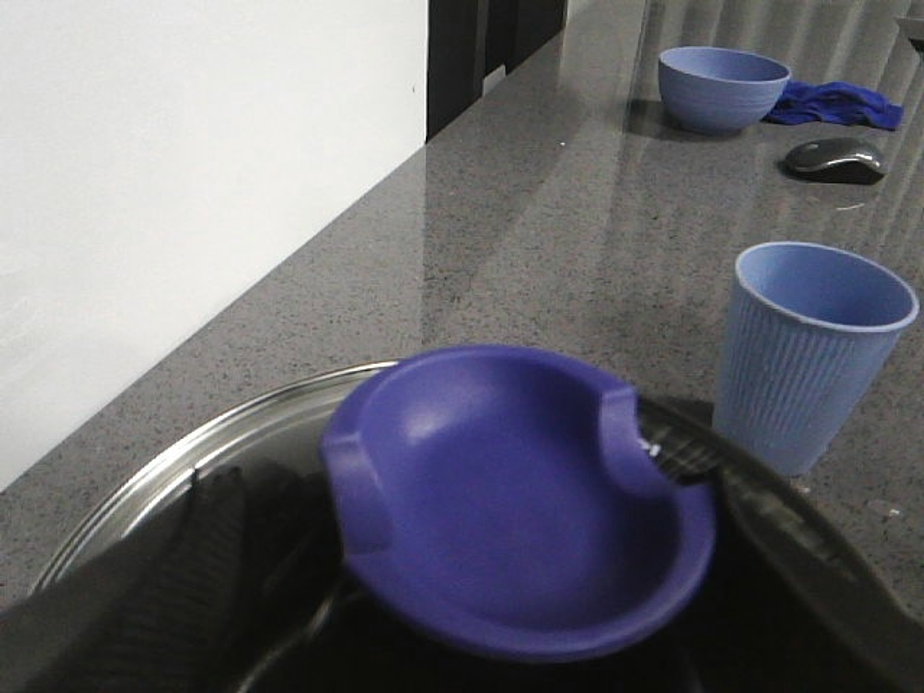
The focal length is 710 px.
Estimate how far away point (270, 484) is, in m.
0.12
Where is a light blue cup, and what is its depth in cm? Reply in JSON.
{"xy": [813, 364], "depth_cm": 32.7}
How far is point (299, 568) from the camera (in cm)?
12.9
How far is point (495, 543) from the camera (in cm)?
10.6
